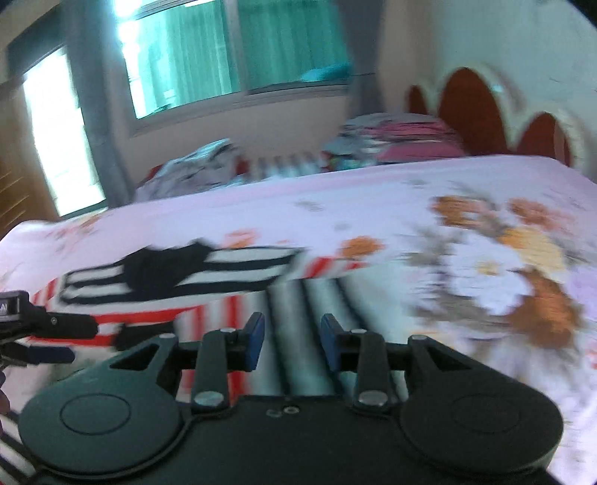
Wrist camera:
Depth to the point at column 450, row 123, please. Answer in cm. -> 122.9 cm.
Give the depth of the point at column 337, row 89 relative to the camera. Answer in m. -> I'd estimate 1.652 m.
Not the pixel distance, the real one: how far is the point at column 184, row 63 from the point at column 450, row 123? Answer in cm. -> I'd say 186.7 cm.
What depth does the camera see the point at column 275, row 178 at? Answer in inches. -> Close to 56.0 in.
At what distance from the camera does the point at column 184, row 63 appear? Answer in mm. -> 1614 mm, roughly.
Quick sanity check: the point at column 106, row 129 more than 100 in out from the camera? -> No.
